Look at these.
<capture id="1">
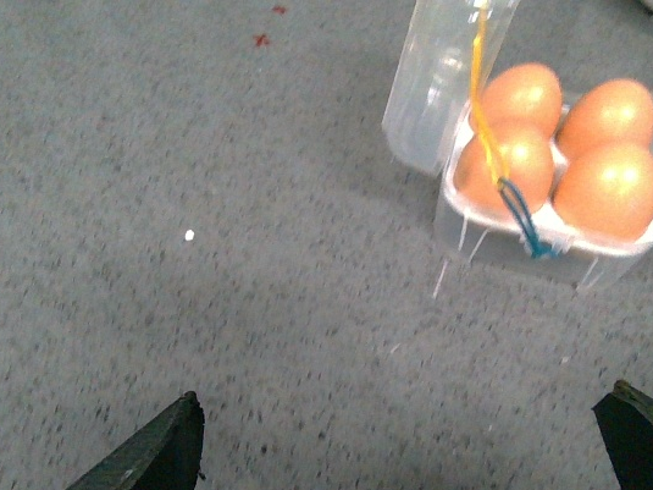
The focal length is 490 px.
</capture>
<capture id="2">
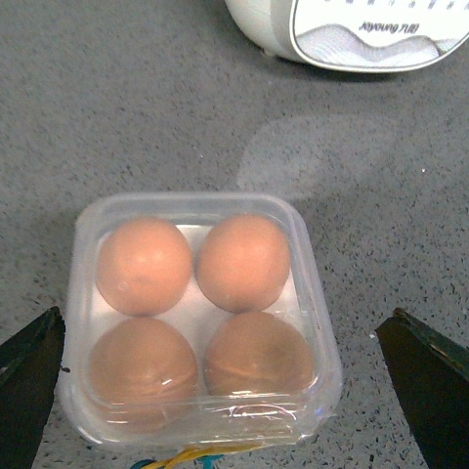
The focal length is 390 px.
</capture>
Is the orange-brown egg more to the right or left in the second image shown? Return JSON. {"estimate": "left"}
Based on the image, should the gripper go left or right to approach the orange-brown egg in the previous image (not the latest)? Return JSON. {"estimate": "right"}
